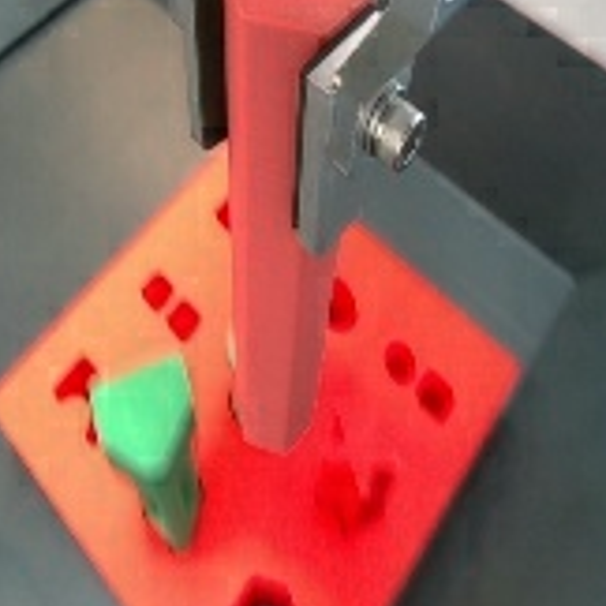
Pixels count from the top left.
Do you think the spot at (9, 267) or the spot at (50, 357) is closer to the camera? The spot at (50, 357).
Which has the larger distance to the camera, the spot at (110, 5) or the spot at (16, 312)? The spot at (110, 5).
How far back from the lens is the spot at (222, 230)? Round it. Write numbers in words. Forty centimetres.
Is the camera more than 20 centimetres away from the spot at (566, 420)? Yes.
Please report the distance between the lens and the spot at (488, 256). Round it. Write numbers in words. Forty-six centimetres.
